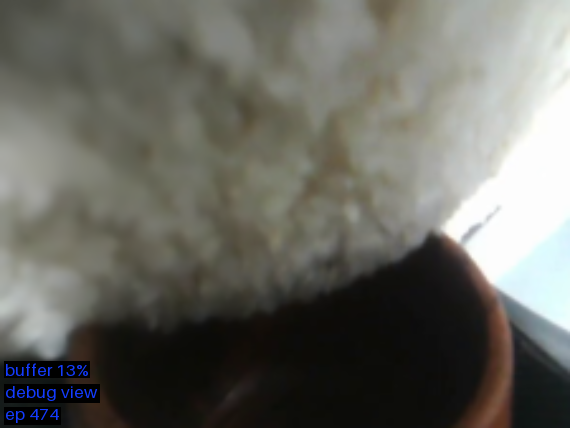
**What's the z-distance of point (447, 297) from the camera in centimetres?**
9.9 cm

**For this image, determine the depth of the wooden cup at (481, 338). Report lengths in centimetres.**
8.5 cm

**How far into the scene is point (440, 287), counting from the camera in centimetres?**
10.1 cm

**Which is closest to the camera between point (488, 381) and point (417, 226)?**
point (488, 381)

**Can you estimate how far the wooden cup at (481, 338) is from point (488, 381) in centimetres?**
1.4 cm

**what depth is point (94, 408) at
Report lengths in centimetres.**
6.8 cm

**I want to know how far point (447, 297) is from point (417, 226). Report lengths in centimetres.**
1.7 cm

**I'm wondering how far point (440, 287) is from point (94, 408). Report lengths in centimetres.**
6.9 cm

